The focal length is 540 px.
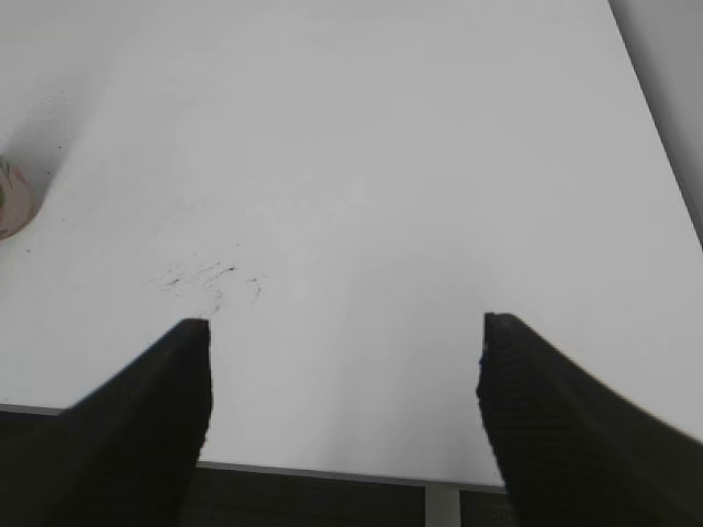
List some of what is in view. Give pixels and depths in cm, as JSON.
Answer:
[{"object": "table", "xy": [363, 165], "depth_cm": 47.9}]

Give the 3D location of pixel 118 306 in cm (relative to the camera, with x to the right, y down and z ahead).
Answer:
(-17.2, 4.7, 39.5)

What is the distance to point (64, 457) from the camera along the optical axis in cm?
7.0

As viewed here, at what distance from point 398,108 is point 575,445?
474 millimetres

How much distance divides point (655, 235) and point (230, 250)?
1.108ft

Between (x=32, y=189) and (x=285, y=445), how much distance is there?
31.3cm

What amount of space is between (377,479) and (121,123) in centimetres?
38.9

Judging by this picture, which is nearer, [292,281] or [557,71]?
[292,281]

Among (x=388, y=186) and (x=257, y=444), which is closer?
(x=257, y=444)

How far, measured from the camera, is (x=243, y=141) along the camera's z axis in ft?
1.629

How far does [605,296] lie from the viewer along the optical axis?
0.401 metres

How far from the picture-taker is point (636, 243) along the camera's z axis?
0.429 meters

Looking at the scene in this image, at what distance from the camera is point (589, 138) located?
498 millimetres

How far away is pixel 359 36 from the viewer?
59.2 cm

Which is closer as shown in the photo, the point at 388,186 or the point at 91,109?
the point at 388,186

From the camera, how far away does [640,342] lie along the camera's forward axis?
1.246ft

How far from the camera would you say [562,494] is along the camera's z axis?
81 millimetres

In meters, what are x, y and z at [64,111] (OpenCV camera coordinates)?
(-0.277, -0.126, 0.519)
